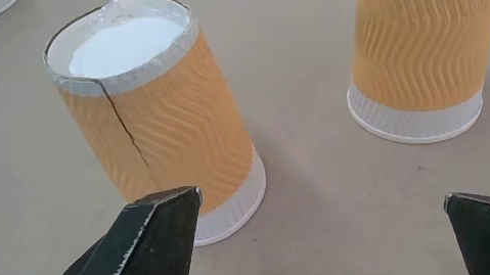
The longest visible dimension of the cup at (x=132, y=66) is 106 mm.
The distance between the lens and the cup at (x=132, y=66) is 130 mm.
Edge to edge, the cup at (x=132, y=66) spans 57 mm.
